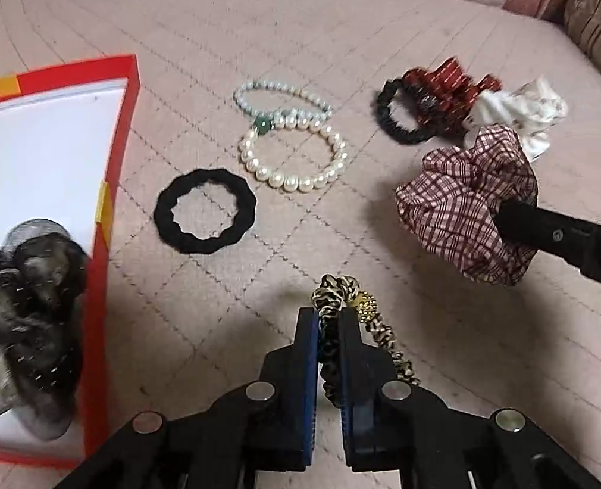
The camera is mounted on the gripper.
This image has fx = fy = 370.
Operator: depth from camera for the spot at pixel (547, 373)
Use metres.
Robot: 0.171 m
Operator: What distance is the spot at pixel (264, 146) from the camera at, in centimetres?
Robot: 23.6 cm
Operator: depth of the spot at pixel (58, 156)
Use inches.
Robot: 8.0 in
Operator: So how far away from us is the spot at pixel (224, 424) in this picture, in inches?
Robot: 2.8 in
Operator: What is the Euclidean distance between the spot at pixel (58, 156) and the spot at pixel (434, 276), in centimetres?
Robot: 25.3 cm
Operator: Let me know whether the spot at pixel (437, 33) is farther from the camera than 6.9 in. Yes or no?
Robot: yes
